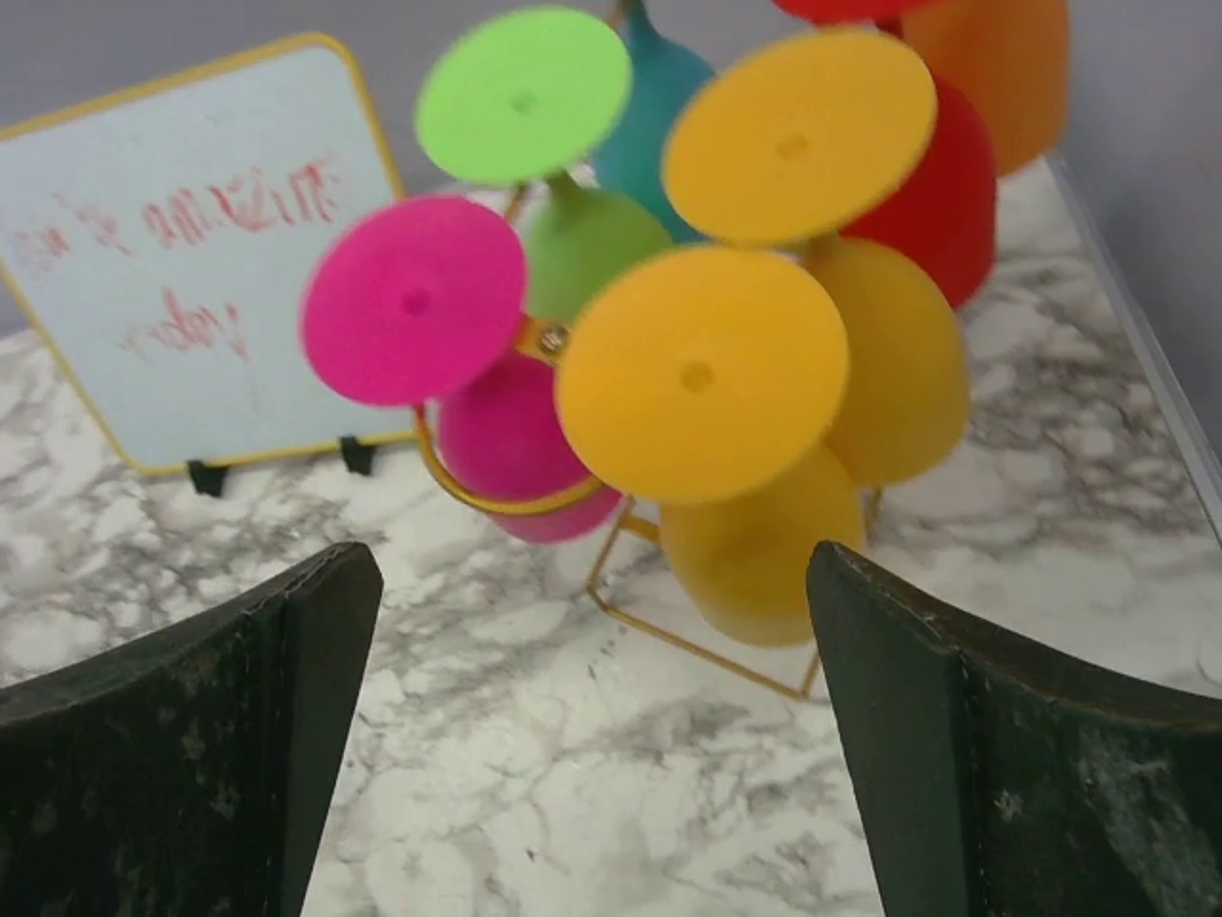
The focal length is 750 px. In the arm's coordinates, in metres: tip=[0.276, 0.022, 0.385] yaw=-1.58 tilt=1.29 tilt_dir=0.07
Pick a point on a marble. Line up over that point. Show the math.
Marble: at (548, 763)
Going straight down, the gripper lands at: (769, 715)
Offset right in the image ≈ -0.151 m
Offset up in the image ≈ -0.025 m
Image right, in the arm's axes = (cos(yaw), sin(yaw)) = (cos(-1.58), sin(-1.58)) = (-0.009, -1.000)
Image up, in the arm's axes = (-sin(yaw), cos(yaw)) = (1.000, -0.009)
Move = offset right × image right + offset up × image up = -0.151 × (-0.009, -1.000) + (-0.025) × (1.000, -0.009) = (-0.024, 0.151) m
New position = tip + move = (0.276, 0.022) + (-0.024, 0.151) = (0.252, 0.173) m
Length of the move = √((-0.024)² + 0.151²) = 0.153 m
Already lined up (within 0.02 m)? 0.153 ≥ 0.02, so no
